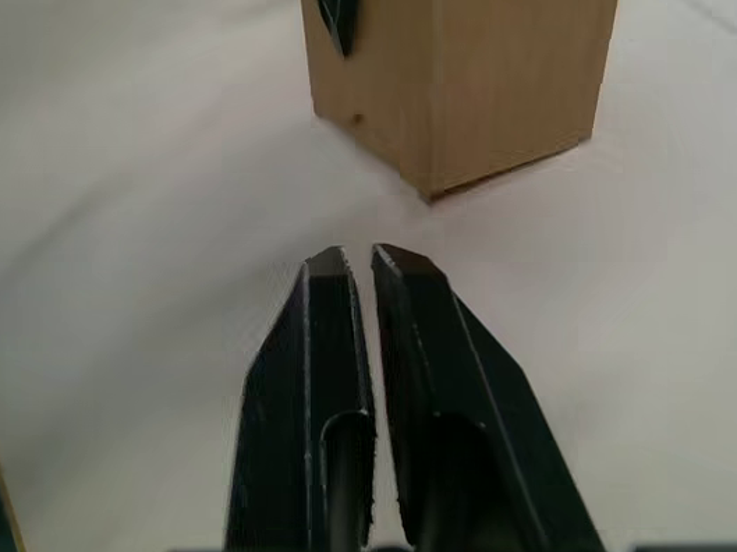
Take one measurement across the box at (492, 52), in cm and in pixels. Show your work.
Real size ~ 11.2 cm
Endpoints: (307, 52), (606, 52)
Size in pixels = 606 - 307 = 299 px
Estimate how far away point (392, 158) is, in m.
0.212
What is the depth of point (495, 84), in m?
0.181
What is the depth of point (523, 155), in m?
0.207
